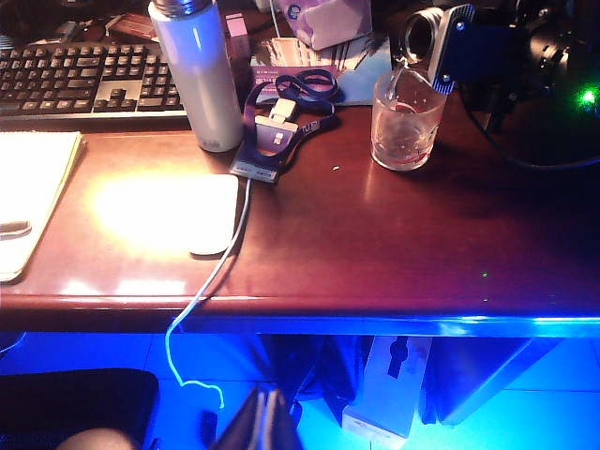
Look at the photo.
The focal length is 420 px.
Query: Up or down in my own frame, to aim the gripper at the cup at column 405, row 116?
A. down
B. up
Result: A.
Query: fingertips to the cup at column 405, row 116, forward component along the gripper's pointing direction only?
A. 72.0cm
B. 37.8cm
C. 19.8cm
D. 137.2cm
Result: B.
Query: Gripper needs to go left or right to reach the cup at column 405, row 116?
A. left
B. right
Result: B.
